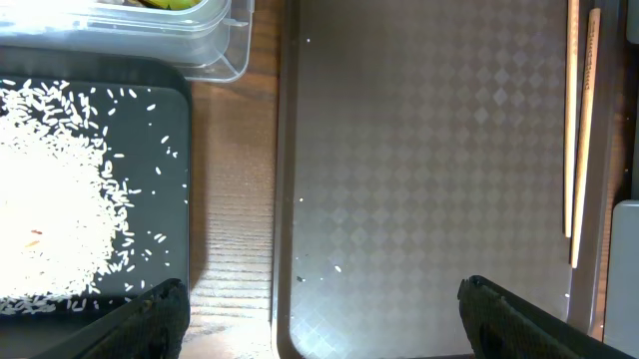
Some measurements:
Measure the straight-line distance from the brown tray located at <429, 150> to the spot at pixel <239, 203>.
0.165m.

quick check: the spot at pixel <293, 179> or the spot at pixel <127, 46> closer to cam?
The spot at pixel <127, 46>.

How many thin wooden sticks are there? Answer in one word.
Two

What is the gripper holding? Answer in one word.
Nothing

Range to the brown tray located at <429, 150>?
0.278m.

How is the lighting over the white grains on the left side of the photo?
Very bright and overexposed

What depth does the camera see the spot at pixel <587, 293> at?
0.311m.

